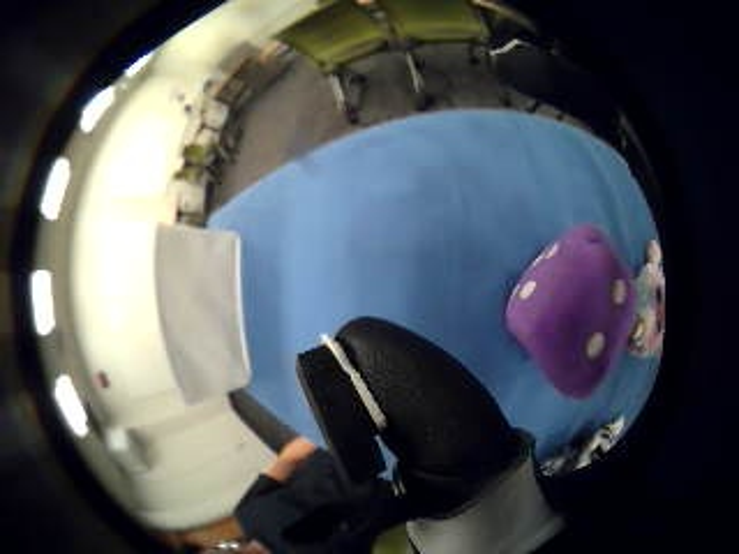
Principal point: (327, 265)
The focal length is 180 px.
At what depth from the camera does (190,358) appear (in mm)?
234

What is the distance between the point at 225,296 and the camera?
29.5 centimetres

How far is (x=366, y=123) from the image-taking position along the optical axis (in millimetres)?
918

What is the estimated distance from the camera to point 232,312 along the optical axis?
0.304m

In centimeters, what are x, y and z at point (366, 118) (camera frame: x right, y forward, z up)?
(23.9, 91.6, 93.0)

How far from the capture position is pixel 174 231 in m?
0.223

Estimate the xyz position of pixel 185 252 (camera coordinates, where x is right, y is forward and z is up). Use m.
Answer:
(-0.230, 0.240, 0.020)

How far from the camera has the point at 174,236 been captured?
0.732 ft

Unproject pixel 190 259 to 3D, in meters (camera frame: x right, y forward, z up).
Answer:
(-0.225, 0.246, 0.009)

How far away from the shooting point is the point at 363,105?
0.919 metres

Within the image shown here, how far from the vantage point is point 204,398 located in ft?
0.788

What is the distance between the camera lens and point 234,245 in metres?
0.308
